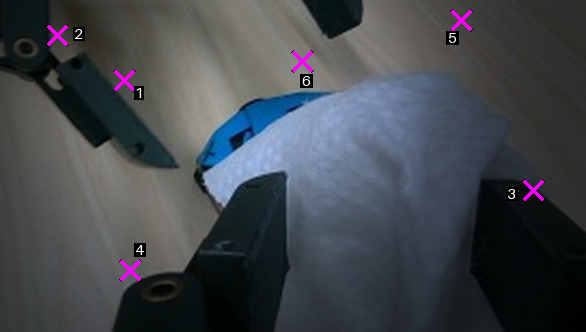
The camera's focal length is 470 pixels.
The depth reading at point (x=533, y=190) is 8.5 cm.
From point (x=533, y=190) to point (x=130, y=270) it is 13.6 cm.
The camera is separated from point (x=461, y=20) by 24.1 cm.
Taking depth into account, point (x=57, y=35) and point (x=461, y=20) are 20.4 cm apart.
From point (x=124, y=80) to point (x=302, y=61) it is 8.2 cm.
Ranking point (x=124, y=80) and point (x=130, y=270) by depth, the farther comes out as point (x=124, y=80).
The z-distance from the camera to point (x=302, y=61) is 22.5 cm.
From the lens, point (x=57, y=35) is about 24.0 cm away.
